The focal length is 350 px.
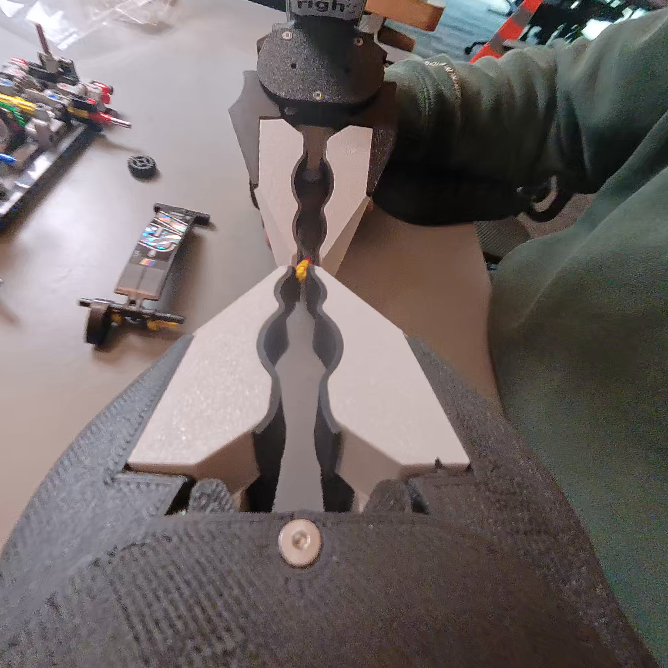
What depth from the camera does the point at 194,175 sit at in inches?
10.60

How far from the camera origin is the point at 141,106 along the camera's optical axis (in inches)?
11.42

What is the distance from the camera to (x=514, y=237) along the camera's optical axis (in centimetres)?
40.0

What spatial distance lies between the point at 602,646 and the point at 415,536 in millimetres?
24

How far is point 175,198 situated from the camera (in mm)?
252

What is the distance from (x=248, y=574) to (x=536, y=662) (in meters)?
0.035

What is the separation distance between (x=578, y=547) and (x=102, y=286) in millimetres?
237

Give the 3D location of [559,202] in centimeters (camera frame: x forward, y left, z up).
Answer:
(105.5, -64.9, 39.3)

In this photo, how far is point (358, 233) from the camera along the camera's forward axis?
29.5 cm

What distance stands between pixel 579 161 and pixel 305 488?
368 mm

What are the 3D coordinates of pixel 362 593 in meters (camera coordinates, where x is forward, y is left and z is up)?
(0.049, -0.003, -0.033)

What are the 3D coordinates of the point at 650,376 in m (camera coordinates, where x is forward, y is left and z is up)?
(0.190, -0.153, -0.019)

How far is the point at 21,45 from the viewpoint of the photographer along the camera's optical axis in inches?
11.04

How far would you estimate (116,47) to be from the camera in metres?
0.323

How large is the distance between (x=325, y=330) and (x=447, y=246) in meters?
0.255

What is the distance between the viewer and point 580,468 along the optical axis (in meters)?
0.208

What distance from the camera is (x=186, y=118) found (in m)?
0.301

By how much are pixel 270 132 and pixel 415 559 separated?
7.82 inches
